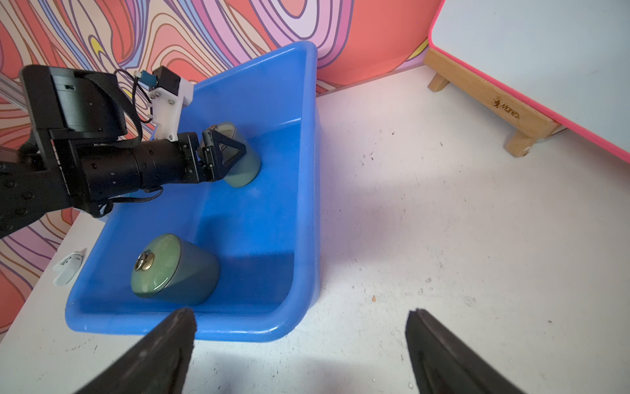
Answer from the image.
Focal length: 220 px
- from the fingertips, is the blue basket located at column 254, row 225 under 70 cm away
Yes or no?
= yes
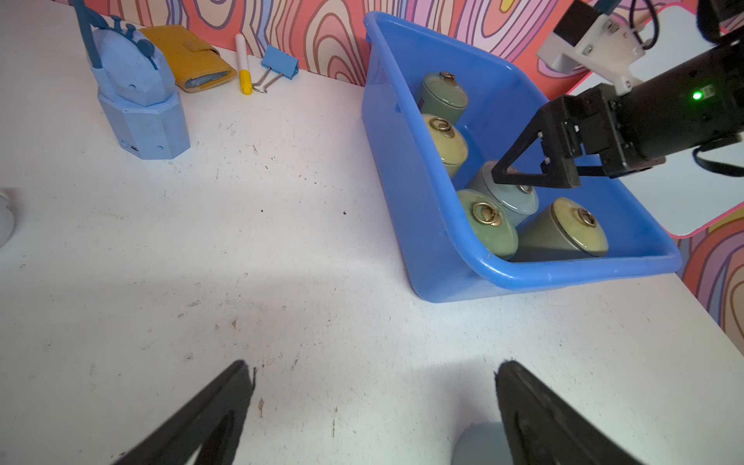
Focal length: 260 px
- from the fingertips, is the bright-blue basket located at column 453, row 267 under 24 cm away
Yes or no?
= yes
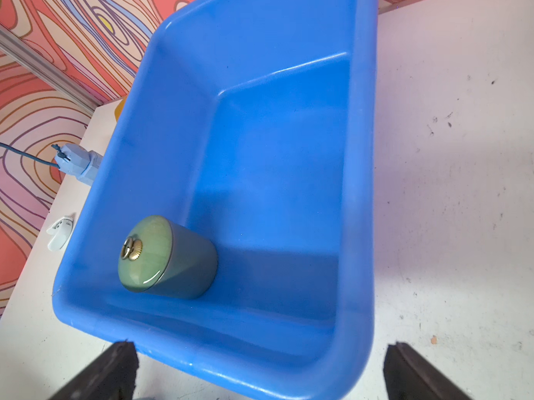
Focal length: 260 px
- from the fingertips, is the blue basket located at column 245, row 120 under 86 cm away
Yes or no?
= yes
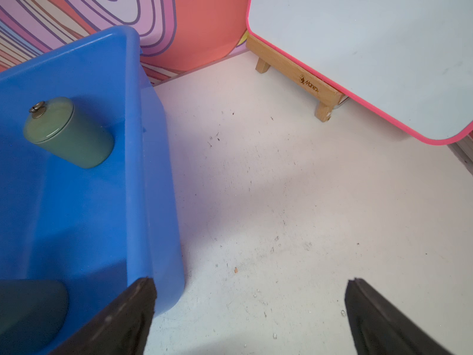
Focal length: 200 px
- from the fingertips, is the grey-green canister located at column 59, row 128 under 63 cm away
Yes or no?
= yes
